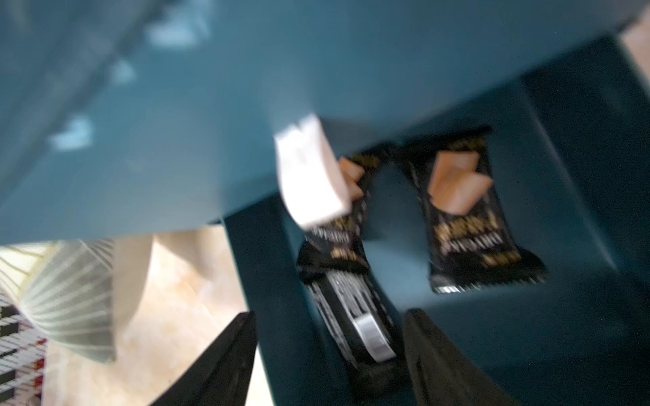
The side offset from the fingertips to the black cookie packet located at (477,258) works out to 0.08 meters to the right.
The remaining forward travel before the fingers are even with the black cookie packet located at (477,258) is 0.03 meters.
